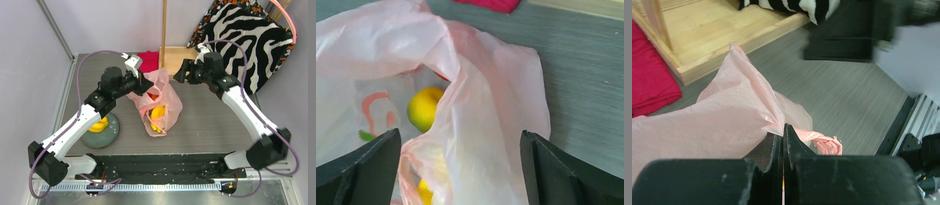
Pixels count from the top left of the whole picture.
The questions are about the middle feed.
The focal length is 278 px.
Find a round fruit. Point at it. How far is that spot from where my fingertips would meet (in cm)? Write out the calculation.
Where the fingertips would meet: at (460, 138), depth ≈ 14.9 cm
Round fruit: at (424, 107), depth ≈ 39.4 cm
Ahead = object depth − fingertip depth = 39.4 − 14.9 = 24.5 cm
Right of the fingertips ≈ -5.6 cm
Down from the fingertips ≈ -1.4 cm
Total distance = √(ahead² + right² + down²) = √(24.5² + (-5.6)² + (-1.4)²) = 25.2 cm
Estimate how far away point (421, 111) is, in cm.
39.4
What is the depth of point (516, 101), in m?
0.330
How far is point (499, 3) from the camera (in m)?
0.416
